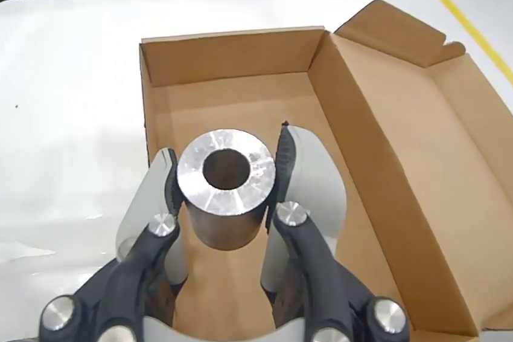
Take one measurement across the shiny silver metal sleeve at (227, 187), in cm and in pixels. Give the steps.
Real size ≈ 3.4 cm
Opposite edges: (185, 202), (275, 172)
Apparent size = √((275 − 185)² + (202 − 172)²) = 95 px
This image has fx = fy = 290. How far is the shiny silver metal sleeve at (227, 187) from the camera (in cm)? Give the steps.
Distance = focal length × real size / apparent size = 290 × 3.4 / 95 = 10.4 cm
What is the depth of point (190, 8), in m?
0.422
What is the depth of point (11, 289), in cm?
23.5
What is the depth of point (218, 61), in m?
0.328
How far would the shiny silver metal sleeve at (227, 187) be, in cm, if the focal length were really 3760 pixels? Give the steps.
Distance = focal length × real size / apparent size = 3760 × 3.4 / 95 = 134.6 cm
